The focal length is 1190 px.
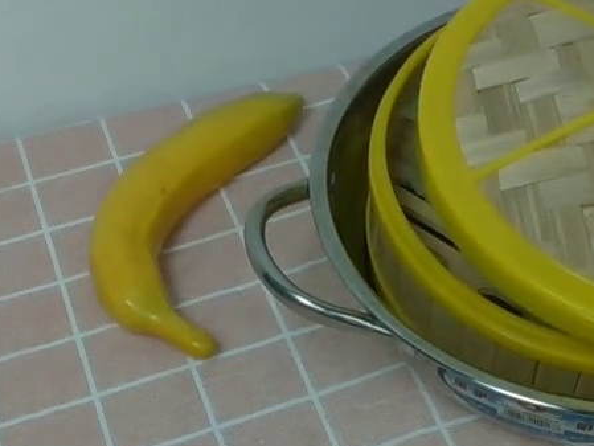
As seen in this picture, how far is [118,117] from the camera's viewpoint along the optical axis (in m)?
0.69

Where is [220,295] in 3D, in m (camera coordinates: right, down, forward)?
(-0.038, 0.036, 0.588)

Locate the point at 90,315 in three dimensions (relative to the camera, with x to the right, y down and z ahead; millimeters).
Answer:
(-101, 45, 584)

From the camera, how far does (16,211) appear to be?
2.099 ft

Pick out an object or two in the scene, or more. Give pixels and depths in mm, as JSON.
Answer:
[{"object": "steamer", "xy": [409, 277], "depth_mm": 500}]

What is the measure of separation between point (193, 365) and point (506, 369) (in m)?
0.15

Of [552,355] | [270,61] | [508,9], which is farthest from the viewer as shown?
[270,61]

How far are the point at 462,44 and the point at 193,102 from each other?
211mm

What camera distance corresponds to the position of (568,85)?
51.4 cm

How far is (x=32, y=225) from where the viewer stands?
63.2 cm

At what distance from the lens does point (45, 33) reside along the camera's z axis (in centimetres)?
65.4

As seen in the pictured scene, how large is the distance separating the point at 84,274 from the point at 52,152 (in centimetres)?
9.7

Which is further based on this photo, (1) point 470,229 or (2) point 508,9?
(2) point 508,9

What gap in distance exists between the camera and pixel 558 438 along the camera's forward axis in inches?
19.56

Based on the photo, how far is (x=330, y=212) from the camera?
20.69 inches

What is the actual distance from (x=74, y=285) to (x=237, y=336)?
0.09m

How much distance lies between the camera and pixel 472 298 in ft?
1.57

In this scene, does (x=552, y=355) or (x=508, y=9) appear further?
(x=508, y=9)
